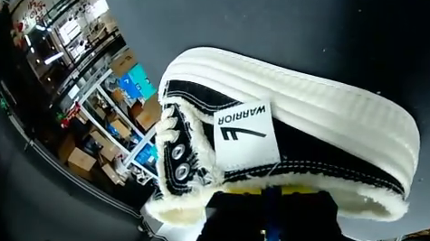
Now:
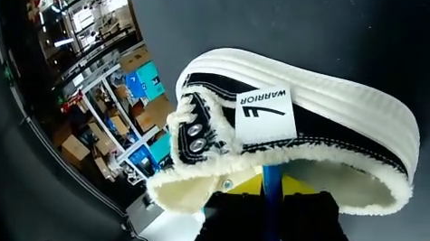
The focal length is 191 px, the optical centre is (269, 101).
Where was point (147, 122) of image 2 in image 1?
[147, 120]
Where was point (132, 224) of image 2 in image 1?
[148, 224]
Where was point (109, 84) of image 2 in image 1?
[104, 90]
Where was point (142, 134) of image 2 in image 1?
[144, 132]
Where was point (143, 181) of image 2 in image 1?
[152, 180]
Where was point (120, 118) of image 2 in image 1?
[121, 121]
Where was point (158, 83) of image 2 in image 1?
[150, 83]
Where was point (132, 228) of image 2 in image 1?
[149, 228]
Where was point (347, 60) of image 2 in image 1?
[336, 50]
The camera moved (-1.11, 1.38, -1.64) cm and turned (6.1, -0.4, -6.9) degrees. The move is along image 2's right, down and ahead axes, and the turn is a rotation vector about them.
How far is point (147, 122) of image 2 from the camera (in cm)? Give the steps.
Same point in image 1: (147, 120)
Lens distortion: too large to triangulate
Depth ≈ 238.9 cm
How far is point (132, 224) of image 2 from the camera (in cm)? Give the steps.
Same point in image 1: (148, 224)
Lens distortion: too large to triangulate
Depth ≈ 252.2 cm
